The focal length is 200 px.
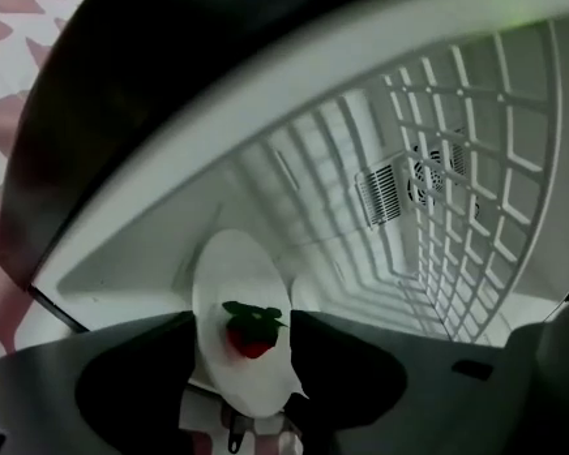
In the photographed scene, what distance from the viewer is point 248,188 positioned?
0.238 meters

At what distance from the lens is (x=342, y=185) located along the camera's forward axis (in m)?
0.250

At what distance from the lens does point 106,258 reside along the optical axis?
0.204 feet

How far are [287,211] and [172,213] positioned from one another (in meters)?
0.167

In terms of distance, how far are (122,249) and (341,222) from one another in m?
0.263

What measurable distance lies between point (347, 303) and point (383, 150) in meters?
0.269

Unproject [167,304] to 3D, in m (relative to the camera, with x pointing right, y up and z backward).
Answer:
(-0.062, -0.043, -0.091)

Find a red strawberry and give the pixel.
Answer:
(251, 334)

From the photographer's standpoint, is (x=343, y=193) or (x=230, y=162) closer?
(x=230, y=162)

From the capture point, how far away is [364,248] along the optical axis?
0.316 m

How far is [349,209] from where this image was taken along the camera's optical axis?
27.2cm

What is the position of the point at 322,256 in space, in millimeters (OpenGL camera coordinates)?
(62, -46, -318)

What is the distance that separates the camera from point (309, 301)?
1.018ft

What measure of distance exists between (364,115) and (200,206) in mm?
200

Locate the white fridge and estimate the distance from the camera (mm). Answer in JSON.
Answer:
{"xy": [351, 214], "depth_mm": 277}

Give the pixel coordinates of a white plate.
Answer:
(236, 278)

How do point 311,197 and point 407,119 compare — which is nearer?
point 407,119

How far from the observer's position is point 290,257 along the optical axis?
1.024ft

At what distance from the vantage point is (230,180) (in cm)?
22.7

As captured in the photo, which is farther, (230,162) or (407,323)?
(407,323)
